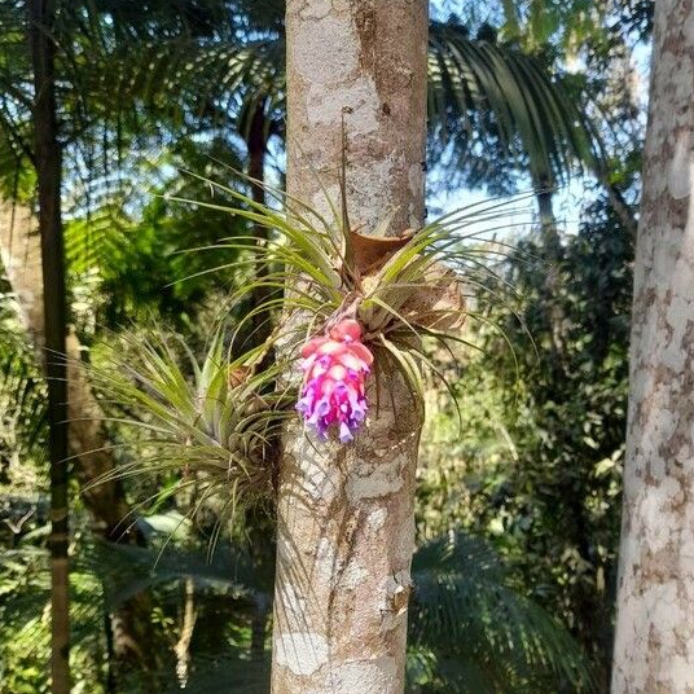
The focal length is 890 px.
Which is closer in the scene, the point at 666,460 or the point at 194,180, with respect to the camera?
the point at 666,460

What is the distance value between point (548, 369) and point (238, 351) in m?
2.23

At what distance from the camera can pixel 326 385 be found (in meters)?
0.62

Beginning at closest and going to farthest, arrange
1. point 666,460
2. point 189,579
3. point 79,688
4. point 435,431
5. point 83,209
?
1. point 666,460
2. point 189,579
3. point 83,209
4. point 79,688
5. point 435,431

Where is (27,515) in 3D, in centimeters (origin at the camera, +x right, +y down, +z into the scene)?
(-132, 70, 370)

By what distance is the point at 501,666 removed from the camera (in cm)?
220

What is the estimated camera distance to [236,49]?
2000 millimetres

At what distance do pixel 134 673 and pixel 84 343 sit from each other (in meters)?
1.01

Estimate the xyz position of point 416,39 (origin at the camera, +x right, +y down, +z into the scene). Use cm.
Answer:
(6, -26, 76)

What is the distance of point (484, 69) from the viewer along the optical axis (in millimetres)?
1941

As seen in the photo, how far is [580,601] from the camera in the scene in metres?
3.41

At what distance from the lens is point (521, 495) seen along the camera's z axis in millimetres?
3539

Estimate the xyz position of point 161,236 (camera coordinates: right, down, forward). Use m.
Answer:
(-0.55, -0.33, 2.63)

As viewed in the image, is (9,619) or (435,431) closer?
(9,619)

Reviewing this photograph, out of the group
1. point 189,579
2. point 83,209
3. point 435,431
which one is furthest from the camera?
point 435,431

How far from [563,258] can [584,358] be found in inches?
15.9

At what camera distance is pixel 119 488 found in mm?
2703

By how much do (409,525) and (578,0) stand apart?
3372 mm

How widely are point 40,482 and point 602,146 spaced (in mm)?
2648

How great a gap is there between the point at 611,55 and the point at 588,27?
0.90ft

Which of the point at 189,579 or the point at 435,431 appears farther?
the point at 435,431

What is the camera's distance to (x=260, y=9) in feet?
7.31

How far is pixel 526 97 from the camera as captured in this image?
76.3 inches
